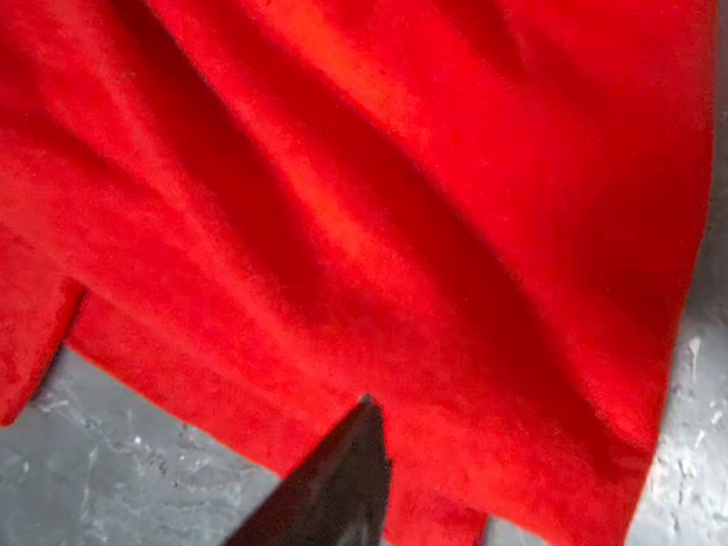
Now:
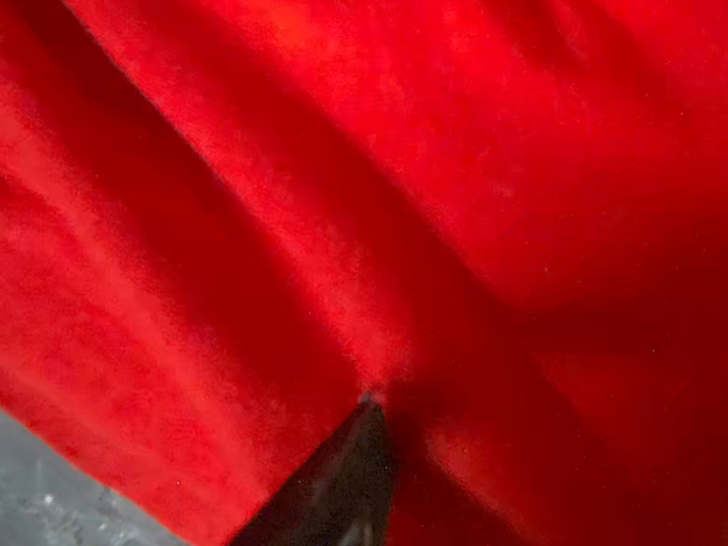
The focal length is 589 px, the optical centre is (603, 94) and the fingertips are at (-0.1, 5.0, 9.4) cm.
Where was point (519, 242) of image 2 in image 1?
[498, 200]
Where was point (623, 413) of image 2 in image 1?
[573, 325]
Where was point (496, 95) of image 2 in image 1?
[476, 98]
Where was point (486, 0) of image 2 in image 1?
[466, 33]
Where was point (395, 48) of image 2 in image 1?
[406, 68]
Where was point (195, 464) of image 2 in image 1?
[266, 375]
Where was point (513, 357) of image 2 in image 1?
[493, 288]
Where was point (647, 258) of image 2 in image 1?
[586, 211]
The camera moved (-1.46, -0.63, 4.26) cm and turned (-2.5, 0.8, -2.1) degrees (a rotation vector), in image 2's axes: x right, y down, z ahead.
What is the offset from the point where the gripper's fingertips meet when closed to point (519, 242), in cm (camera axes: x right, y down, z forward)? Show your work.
In image 1: (498, 200)
Lens distortion: small
Without the rotation = (498, 200) rotated by (2.5, -0.8, 2.1) degrees = (487, 170)
Parallax in y = 170 - 242 = -72 px
Pixels from centre = 170 - 94 = 76 px
Depth = (focal length · move down - pixels from centre · move ahead) / parallax = (589 · (-0.63) - 76 · 4.26) / (-72) = (-371.07 - 323.76) / (-72) = -694.83 / (-72) = 9.7 cm
Right of the camera = (x - centre x) · depth / focal length = (519 - 603) · 9.7 / 589 = -1.4 cm
Down from the camera = (y - centre y) · depth / focal length = (242 - 94) · 9.7 / 589 = 2.4 cm
From the fingertips = (right, down, depth) - fingertips = (-1.4, 2.4, 9.7) - (-0.1, 5.0, 9.4) = (-1.3, -2.6, 0.3) cm
Between the fingers? no
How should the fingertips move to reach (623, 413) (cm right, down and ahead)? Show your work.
In image 1: (573, 325)
Lens distortion: small
Without the rotation = (573, 325) rotated by (2.5, -0.8, 2.1) degrees = (557, 295)
Parallax in y = 295 - 413 = -118 px
Pixels from centre = 295 - 94 = 201 px
Depth = (focal length · move down - pixels from centre · move ahead) / parallax = (589 · (-0.63) - 201 · 4.26) / (-118) = (-371.07 - 856.26) / (-118) = -1227.33 / (-118) = 10.4 cm
Right of the camera ≈ 0.4 cm
Down from the camera ≈ 5.3 cm
From the fingertips = (right, down, depth) - fingertips = (0.4, 5.3, 10.4) - (-0.1, 5.0, 9.4) = (0.5, 0.3, 1.0) cm
Between the fingers? maybe
